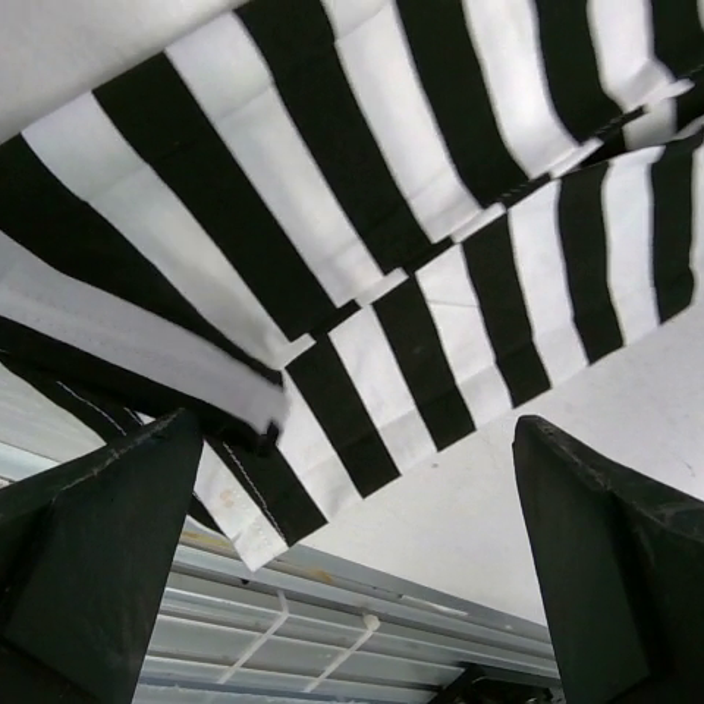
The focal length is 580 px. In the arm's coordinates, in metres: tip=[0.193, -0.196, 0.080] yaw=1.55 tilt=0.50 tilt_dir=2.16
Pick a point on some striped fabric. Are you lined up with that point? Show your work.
Striped fabric: pixel (349, 226)
Spot straight below the gripper: (282, 309)
Offset right in the picture ≈ 0.025 m
Offset up in the picture ≈ 0.026 m
Picture right, in the arm's axes = (cos(yaw), sin(yaw)) = (cos(1.55), sin(1.55)) = (0.021, 1.000)
Picture up, in the arm's axes = (-sin(yaw), cos(yaw)) = (-1.000, 0.021)
Move = offset right × picture right + offset up × picture up = 0.025 × (0.021, 1.000) + 0.026 × (-1.000, 0.021) = (-0.025, 0.026) m
Goal = tip + move = (0.193, -0.196) + (-0.025, 0.026) = (0.168, -0.170) m
Distance to move = √((-0.025)² + 0.026²) = 0.036 m
Lined up (within 0.02 m)? 0.036 ≥ 0.02, so no
